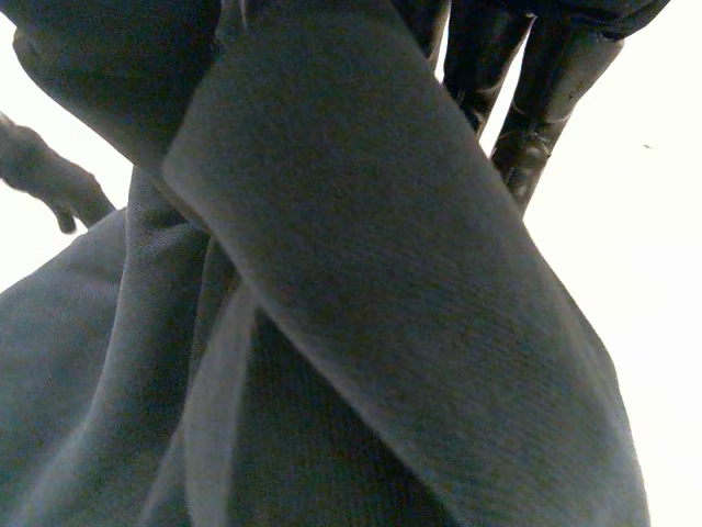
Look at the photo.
is the spot at x=547, y=191 further away than 320 millimeters from cam
Return a boolean. true
Guess how far the spot at x=557, y=161 is from the lens. (in millimetres) Digits only. 566
Find the distance between the spot at x=640, y=177 and the camera. (in millimetres) Digits only. 511
What's the z-distance of the spot at x=669, y=314 from the camera (millimetres)? Digits only. 484
Work out how far the spot at x=681, y=500 is from the camera's viewpoint. (in millimetres) Digits only. 465
How much distance separates the camera from the spot at x=645, y=92 (millimetres)? Digits only. 515
